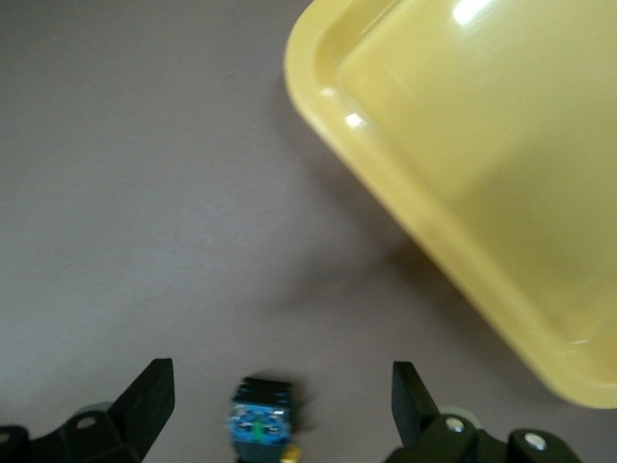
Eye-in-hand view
Should you shift left or right to be lined up with the yellow tray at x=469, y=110? -> Right.
How much up or down, in tool terms, separates the jaws' aim from the yellow tray? -> 12.3 cm up.
gripper pushed 13 cm where it points... still short of the yellow tray? (Y/N) -> N.
